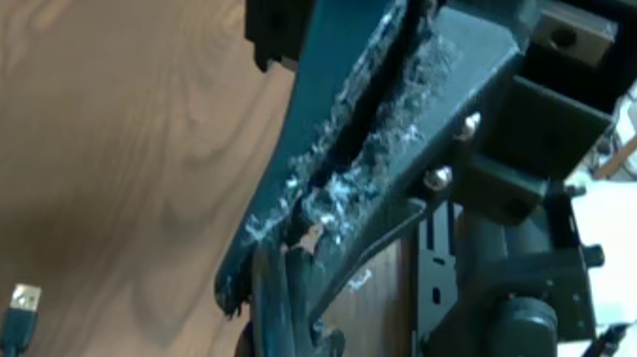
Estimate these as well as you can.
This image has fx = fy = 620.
Query: Compare the depth of pixel (163, 159) and pixel (424, 99); which is closer to the camera?
Options: pixel (163, 159) | pixel (424, 99)
Result: pixel (424, 99)
Query: At what distance from the camera does pixel (8, 97) appear?
Options: 534 mm | 1142 mm | 2440 mm | 250 mm
Result: 534 mm
Query: which is deeper pixel (138, 244) or pixel (395, 50)
Options: pixel (138, 244) | pixel (395, 50)
Result: pixel (138, 244)
Query: What's the distance to pixel (399, 176) from the camera position?
Options: 226 mm | 131 mm | 44 mm | 76 mm
Result: 131 mm
